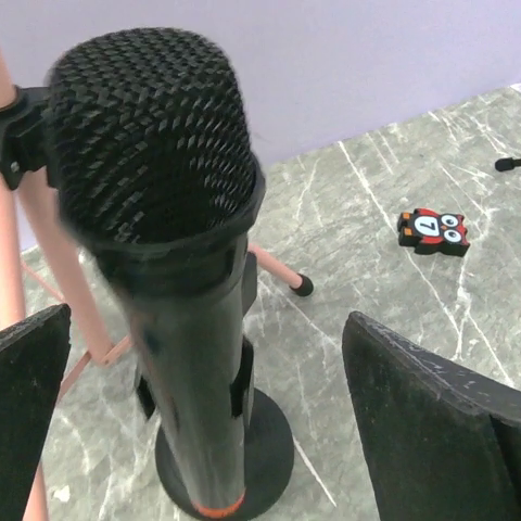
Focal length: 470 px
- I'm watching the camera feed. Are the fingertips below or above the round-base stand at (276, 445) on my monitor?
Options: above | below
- above
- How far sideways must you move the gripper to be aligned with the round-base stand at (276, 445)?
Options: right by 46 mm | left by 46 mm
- right by 46 mm
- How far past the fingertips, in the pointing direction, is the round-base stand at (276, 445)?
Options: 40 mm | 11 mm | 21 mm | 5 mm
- 40 mm
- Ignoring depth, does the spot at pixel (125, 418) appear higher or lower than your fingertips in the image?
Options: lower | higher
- lower
